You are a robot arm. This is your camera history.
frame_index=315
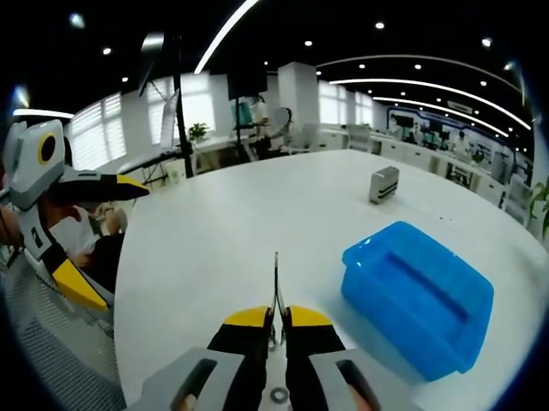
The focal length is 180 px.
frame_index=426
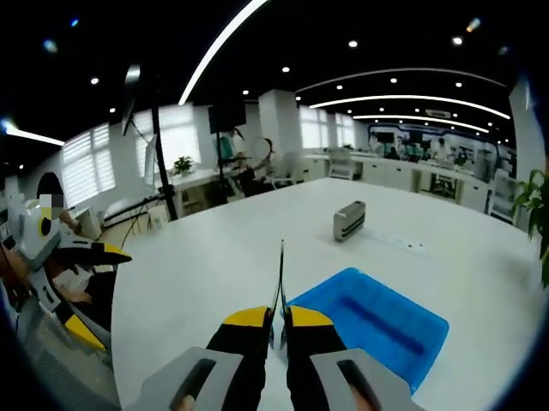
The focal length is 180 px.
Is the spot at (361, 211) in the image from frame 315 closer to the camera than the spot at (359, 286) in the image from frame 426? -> No
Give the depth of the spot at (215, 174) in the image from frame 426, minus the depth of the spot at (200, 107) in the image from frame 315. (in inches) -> -50.2 inches
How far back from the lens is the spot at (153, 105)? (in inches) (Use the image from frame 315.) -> Approx. 107.0 inches
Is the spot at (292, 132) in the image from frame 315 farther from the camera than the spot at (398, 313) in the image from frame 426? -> Yes
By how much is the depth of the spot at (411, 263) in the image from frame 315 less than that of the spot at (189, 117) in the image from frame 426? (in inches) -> 131.4 inches
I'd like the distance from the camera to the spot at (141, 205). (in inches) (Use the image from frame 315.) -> Approx. 16.7 inches
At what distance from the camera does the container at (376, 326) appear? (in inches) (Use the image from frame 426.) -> Approx. 7.1 inches
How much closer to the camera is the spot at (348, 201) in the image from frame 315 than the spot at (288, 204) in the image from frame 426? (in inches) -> 12.6 inches
